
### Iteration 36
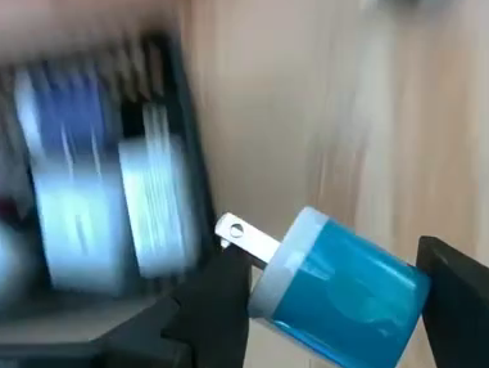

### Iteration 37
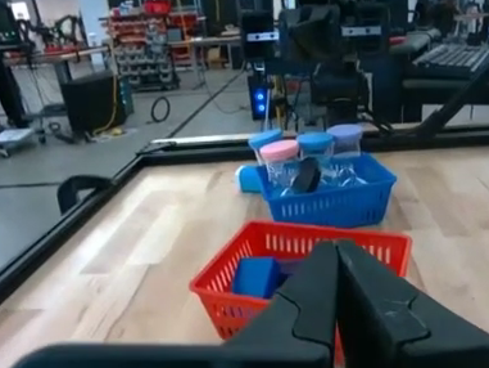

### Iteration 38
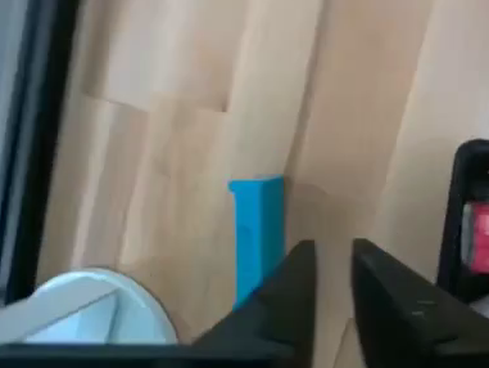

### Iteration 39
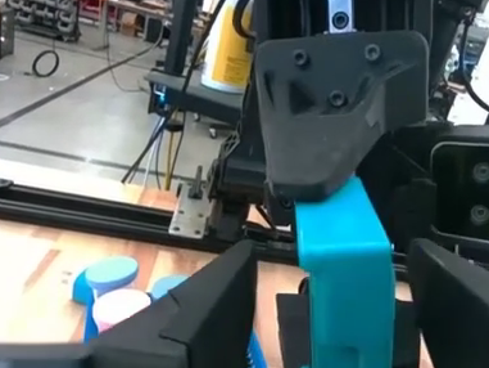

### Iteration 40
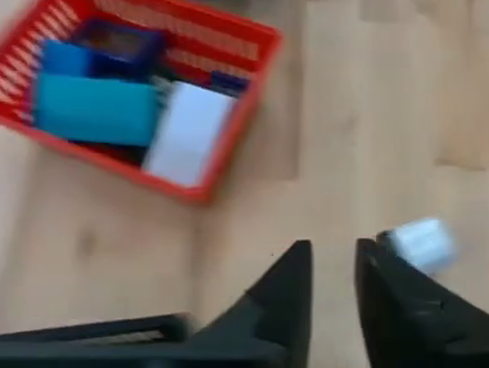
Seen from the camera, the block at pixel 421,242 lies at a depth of 21.4 centimeters.
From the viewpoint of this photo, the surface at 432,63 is 29.3 centimeters away.
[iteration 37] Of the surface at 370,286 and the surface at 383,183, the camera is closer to the surface at 370,286.
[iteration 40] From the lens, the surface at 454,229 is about 24.3 centimeters away.
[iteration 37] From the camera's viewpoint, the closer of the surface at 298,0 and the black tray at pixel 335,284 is the black tray at pixel 335,284.
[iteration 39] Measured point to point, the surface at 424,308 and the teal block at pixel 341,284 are 2.5 centimeters apart.
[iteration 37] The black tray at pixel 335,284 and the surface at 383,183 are 40.0 centimeters apart.
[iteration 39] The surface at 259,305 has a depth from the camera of 54.0 centimeters.
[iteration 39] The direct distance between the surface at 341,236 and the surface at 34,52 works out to 544.2 centimeters.
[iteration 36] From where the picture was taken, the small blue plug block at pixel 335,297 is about 8.4 centimeters away.
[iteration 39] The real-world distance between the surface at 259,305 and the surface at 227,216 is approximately 14.9 centimeters.
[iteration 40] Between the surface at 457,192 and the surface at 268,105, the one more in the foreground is the surface at 457,192.
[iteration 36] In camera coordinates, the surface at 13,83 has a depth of 19.1 centimeters.
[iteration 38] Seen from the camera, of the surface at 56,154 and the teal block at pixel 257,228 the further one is the surface at 56,154.
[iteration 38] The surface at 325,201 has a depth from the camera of 20.8 centimeters.
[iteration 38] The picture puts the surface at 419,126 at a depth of 19.0 centimeters.
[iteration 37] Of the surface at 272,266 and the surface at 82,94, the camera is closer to the surface at 272,266.
